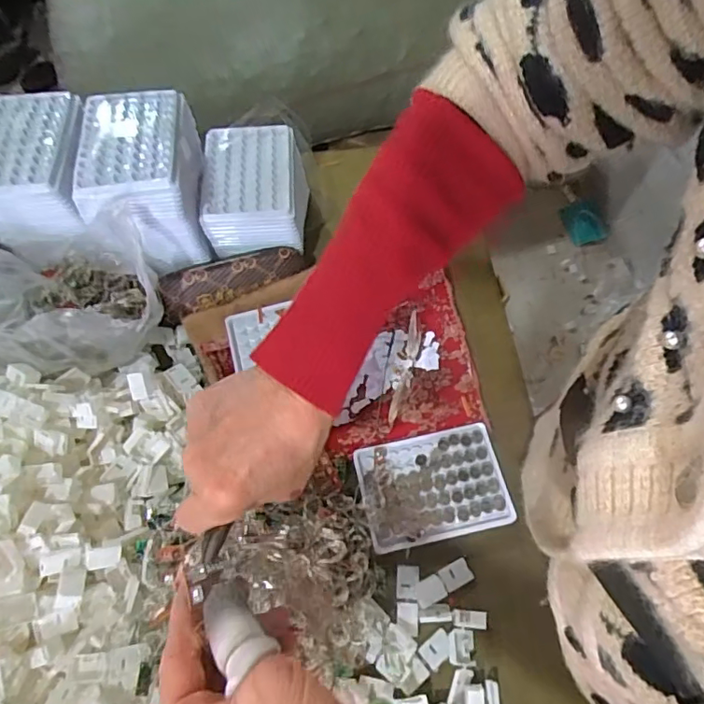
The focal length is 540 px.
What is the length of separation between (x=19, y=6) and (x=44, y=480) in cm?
141.6

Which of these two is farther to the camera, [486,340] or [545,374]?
[545,374]

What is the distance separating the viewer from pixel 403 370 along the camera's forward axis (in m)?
0.537

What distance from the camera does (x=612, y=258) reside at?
143.3 cm

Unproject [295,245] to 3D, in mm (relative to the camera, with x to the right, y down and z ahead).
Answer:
(-59, -111, 554)

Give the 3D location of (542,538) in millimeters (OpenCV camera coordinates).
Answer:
(123, 120, 345)

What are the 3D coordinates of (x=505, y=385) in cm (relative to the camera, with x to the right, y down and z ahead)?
(15.8, 3.4, 55.2)

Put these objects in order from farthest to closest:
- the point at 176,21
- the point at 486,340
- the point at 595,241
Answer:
the point at 595,241 → the point at 176,21 → the point at 486,340

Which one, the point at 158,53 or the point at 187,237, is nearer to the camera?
the point at 187,237

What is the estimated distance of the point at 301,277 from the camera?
21.43 inches

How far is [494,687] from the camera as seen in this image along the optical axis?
425 millimetres

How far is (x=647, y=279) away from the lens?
1.379 meters

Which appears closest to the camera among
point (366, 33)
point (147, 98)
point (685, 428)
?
point (685, 428)

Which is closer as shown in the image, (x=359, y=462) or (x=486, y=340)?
(x=359, y=462)

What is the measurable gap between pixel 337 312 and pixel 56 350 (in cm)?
29.0

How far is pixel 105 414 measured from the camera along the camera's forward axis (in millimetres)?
450

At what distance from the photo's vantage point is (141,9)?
1.034m

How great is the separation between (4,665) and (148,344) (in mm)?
281

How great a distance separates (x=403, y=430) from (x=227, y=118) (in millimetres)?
951

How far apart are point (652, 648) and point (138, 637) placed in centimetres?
33.8

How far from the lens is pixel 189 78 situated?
43.36 inches

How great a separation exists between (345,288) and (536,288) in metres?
1.301

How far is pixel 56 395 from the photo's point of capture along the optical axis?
0.438 m
